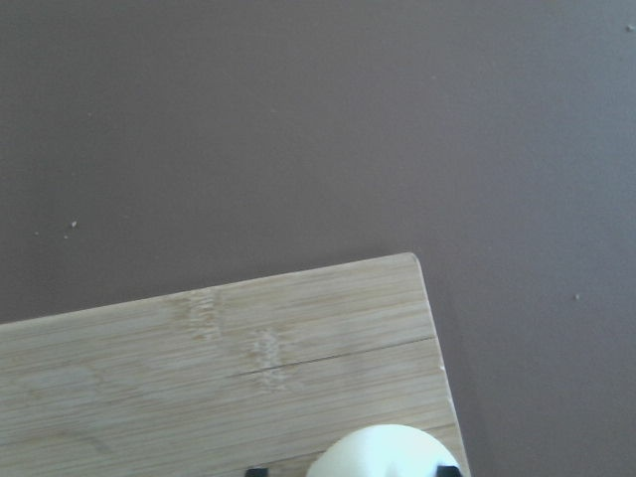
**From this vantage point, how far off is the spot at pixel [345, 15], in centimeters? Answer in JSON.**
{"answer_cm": 22.7}

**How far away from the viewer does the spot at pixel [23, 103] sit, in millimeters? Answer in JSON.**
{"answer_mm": 208}

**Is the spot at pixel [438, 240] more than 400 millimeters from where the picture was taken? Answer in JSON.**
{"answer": false}

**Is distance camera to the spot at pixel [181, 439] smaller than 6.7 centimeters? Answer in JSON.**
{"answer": false}

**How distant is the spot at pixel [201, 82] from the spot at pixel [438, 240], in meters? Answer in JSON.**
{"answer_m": 0.130}

